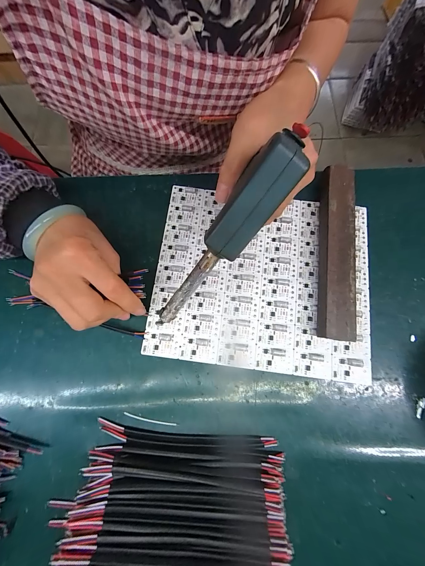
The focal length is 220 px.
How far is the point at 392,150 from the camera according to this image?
1.305 m

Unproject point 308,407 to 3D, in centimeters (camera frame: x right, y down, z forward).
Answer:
(9.7, 12.5, 22.5)

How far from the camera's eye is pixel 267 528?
0.179 m

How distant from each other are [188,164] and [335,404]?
35.2 cm

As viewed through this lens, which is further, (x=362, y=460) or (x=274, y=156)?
(x=362, y=460)

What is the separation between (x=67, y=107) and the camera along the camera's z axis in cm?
21.0

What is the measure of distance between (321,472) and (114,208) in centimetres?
35.5

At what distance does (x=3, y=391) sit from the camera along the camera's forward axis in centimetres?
22.9

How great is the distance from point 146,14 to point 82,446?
0.368 meters

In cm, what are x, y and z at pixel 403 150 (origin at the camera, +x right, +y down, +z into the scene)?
(106.4, -73.5, 124.9)

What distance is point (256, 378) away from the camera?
233 millimetres

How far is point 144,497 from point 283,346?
7.19 inches

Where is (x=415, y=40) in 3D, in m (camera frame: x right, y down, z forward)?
(0.842, -1.008, 0.935)

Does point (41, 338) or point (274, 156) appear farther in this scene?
point (41, 338)

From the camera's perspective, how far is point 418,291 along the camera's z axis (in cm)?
25.7

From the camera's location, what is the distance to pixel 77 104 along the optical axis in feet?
0.662

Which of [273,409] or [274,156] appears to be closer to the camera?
[274,156]

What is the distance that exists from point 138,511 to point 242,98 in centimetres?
37.5

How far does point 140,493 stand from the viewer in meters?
0.193

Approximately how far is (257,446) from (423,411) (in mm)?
168

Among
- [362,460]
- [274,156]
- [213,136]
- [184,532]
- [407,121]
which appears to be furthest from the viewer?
[407,121]

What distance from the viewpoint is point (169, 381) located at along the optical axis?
233mm

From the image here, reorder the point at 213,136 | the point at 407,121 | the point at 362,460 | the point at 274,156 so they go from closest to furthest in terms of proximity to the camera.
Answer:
the point at 274,156 → the point at 362,460 → the point at 213,136 → the point at 407,121
